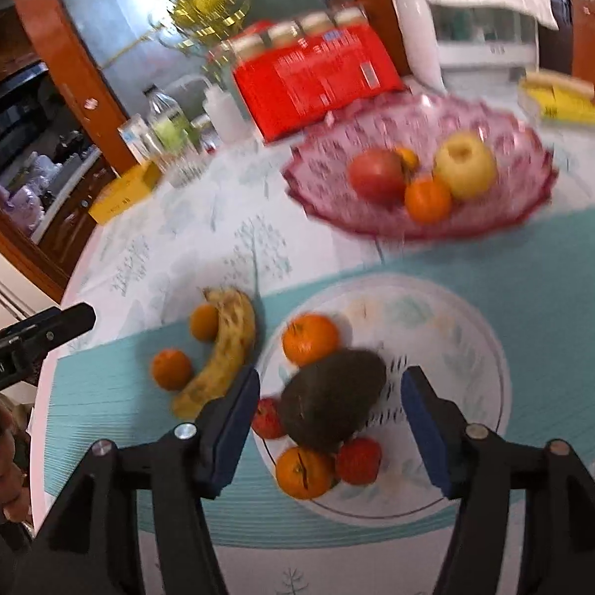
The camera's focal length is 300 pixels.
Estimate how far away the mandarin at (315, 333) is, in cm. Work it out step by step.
True size ≈ 4.4 cm
Opposite edges: (283, 350), (336, 324)
Size in pixels = √((336 - 283)² + (350 - 324)²) = 59 px
Depth = focal length · true size / size in pixels = 300 · 4.4 / 59 = 22.4 cm
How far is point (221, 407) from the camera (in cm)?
9.1
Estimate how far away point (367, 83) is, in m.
0.442
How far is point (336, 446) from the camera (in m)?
0.178
